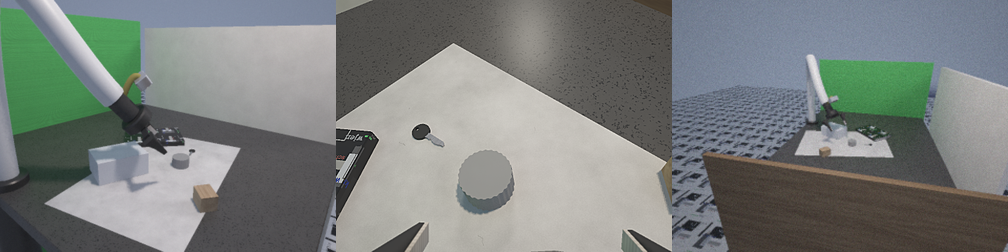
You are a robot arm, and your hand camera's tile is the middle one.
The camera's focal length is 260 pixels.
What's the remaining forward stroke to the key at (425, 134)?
153 millimetres
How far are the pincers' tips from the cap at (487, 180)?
90 millimetres
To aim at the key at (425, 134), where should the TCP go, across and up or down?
96 millimetres left and 31 millimetres up
